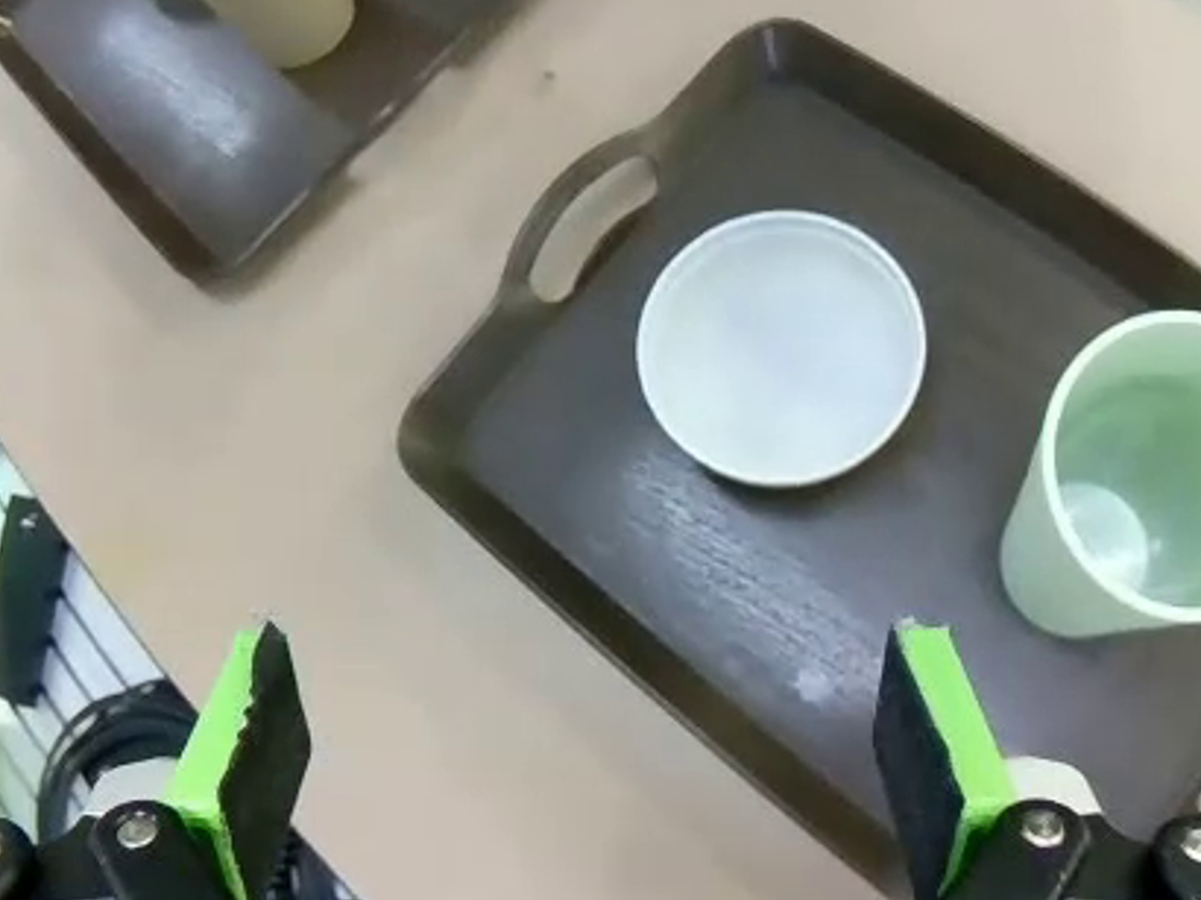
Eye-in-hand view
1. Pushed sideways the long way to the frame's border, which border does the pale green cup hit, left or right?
left
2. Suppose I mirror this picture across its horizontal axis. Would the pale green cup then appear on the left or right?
right
